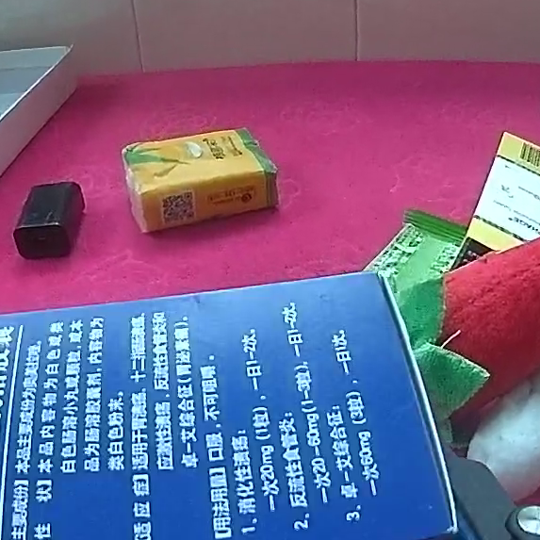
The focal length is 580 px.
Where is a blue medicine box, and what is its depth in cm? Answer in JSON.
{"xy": [197, 418], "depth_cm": 8.6}
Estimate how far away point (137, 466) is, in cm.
8.1
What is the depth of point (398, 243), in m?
0.256
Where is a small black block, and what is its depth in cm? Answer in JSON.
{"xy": [48, 220], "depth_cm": 28.9}
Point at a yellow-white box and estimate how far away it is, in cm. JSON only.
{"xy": [536, 192], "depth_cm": 24.5}
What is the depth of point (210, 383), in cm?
9.0
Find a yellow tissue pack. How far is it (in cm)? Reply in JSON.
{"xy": [202, 178], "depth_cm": 29.1}
